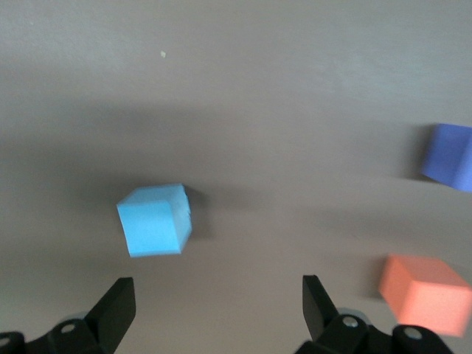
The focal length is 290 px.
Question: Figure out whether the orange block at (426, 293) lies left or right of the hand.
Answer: Relative to my fingers, the orange block at (426, 293) is on my right.

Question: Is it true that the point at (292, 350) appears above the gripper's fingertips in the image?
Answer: No.

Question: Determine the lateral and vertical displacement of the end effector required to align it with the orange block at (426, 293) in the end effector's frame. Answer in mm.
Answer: In gripper coordinates, pointing the fingers straight at the orange block at (426, 293) calls for a shift of 215 millimetres to the right and 80 millimetres down.

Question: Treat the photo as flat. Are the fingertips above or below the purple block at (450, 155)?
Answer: In the photo, the fingertips are below the purple block at (450, 155).

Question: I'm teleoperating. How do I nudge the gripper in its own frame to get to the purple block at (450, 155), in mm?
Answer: The hand-frame displacement from the fingertips to the purple block at (450, 155) is 225 millimetres to the right, 68 millimetres up and 126 millimetres forward.

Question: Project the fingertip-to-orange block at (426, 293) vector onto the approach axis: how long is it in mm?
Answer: To be level with the orange block at (426, 293), the gripper must still advance 130 millimetres.

